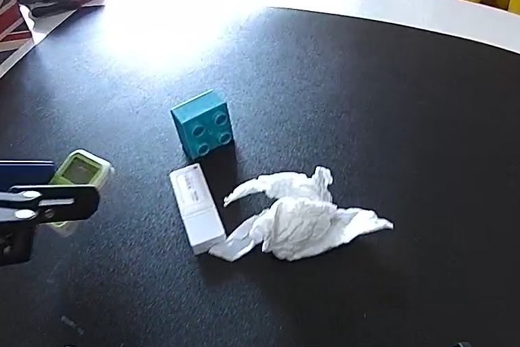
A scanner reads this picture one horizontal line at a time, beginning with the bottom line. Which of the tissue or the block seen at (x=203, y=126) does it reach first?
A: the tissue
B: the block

A: the tissue

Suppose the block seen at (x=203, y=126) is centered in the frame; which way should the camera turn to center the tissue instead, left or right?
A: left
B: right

B: right

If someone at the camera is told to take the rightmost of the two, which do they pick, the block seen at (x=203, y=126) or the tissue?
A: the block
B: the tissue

B: the tissue

